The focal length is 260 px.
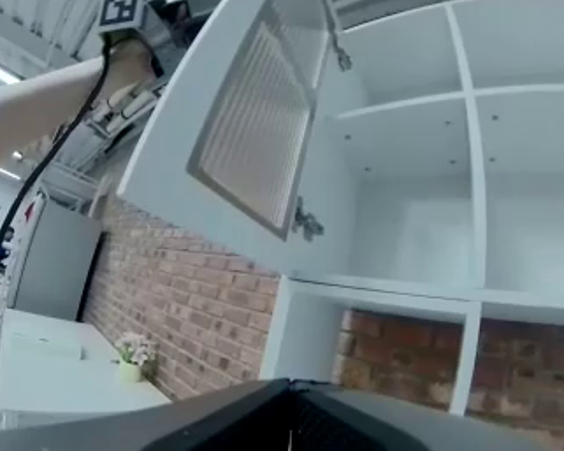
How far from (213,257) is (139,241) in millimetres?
771

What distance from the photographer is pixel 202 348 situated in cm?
91.0

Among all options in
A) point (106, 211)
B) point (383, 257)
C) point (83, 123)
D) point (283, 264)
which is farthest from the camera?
point (83, 123)

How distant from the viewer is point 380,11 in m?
1.030

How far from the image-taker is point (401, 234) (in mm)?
580

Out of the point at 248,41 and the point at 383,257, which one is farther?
the point at 383,257

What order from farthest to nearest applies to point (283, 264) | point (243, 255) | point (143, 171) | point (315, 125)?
1. point (315, 125)
2. point (283, 264)
3. point (243, 255)
4. point (143, 171)

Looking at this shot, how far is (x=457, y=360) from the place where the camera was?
46.4cm

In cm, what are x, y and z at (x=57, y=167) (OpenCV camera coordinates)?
(-215.7, -59.5, 211.3)

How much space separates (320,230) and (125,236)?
5.529ft

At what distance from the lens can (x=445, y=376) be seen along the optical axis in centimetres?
46.6

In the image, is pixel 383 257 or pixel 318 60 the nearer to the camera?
pixel 318 60

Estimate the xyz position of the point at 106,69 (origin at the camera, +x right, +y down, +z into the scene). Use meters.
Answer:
(-0.242, -0.220, 0.305)

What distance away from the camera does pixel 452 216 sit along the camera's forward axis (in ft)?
1.723

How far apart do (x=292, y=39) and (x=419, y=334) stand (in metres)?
0.674

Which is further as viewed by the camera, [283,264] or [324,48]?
[324,48]

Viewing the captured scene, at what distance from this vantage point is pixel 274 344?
39.7 centimetres

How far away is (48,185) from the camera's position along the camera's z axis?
91.11 inches

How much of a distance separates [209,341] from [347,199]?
2.318ft

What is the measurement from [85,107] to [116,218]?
6.406 feet

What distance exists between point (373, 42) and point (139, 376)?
1437 mm

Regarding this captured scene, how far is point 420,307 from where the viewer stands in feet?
0.976

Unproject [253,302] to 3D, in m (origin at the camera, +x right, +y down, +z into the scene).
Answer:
(-0.094, 0.255, 0.849)
